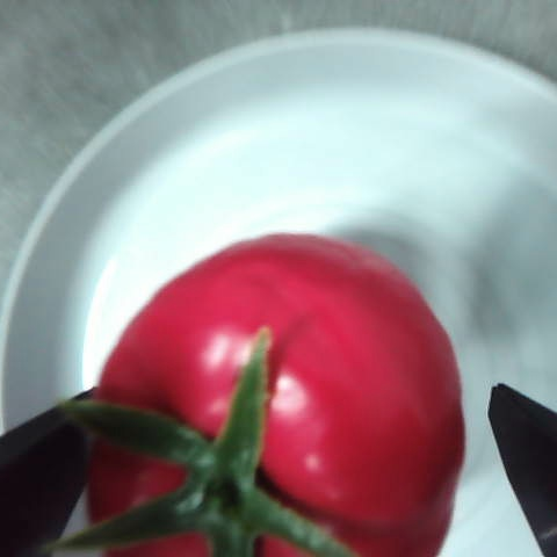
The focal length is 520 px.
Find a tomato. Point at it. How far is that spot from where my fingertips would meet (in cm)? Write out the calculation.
Where the fingertips would meet: pixel (301, 402), depth: about 12.3 cm
Tomato: pixel (363, 453), depth: about 8.0 cm
Forward = object depth - fingertip depth = 8.0 - 12.3 = -4.3 cm
Right of the fingertips: about 0.9 cm
Down from the fingertips: about -0.3 cm
Straight-line distance = sqrt(forward^2 + right^2 + down^2) = sqrt((-4.3)^2 + 0.9^2 + (-0.3)^2) = 4.4 cm
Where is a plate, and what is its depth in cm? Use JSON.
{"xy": [418, 147], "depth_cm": 14.4}
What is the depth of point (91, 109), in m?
0.166
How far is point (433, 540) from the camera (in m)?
0.092
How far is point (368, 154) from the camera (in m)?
0.146
